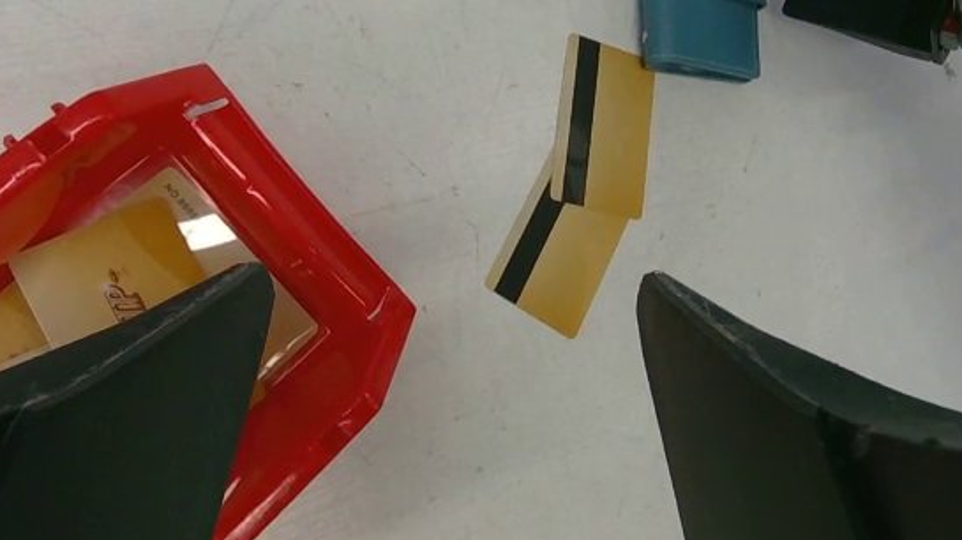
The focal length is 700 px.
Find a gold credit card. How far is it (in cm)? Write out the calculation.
Position in the image: (602, 149)
Endpoints: (595, 210), (612, 47)
Size in the image = √((612 - 595)² + (210 - 47)²) = 164 px
Actual size ≈ 8.4 cm
Distance = focal length × actual size / size in the image = 700 × 8.4 / 164 = 35.9 cm
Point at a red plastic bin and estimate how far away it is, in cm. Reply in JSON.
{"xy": [52, 179], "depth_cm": 19.0}
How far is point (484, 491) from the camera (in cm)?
30.1
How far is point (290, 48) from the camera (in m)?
0.286
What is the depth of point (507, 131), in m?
0.323
